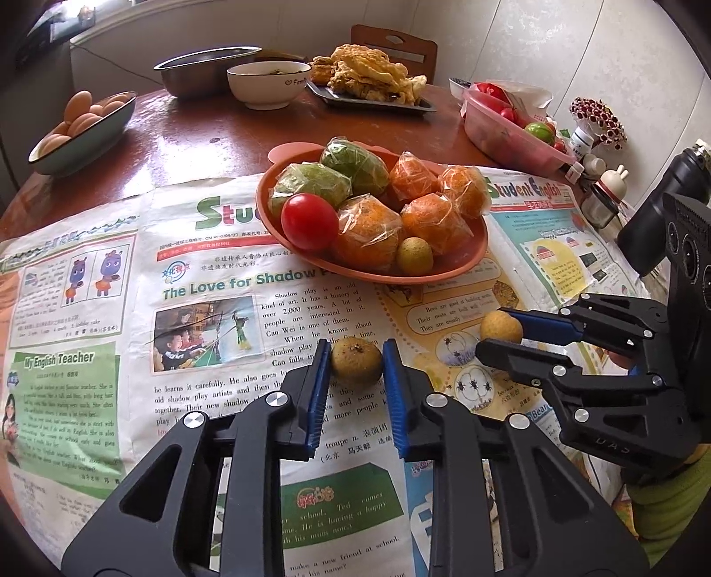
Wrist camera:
(1) How far from the camera would you say the spot at (557, 306) is?
Solution: roughly 7.4 inches
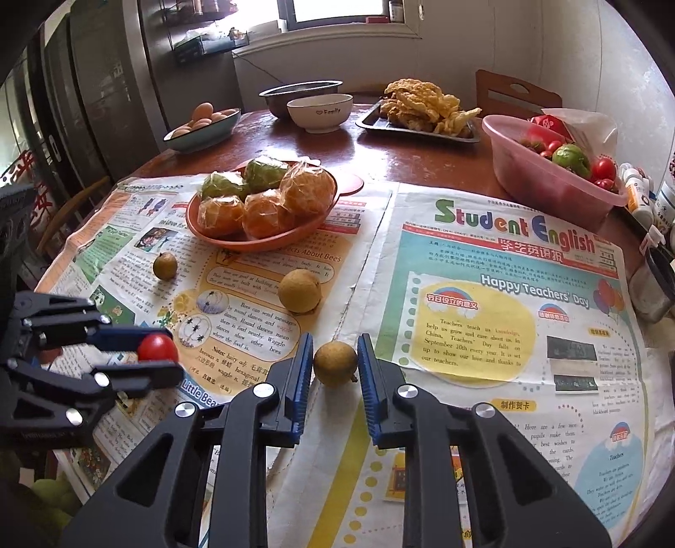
(2) How far from the camera would you say the spot at (368, 202) is?
Solution: roughly 9.1 inches
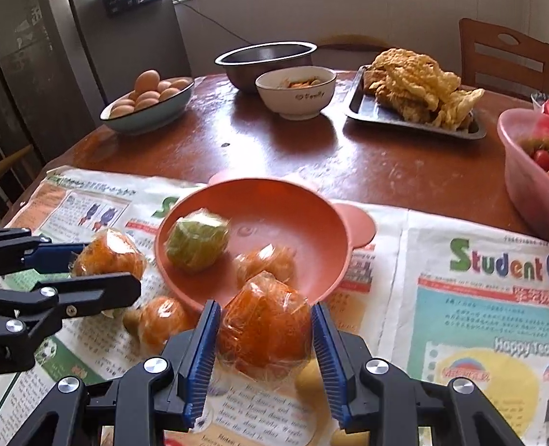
(3) How far from the camera would you say the spot at (99, 222) is?
Solution: roughly 11.9 inches
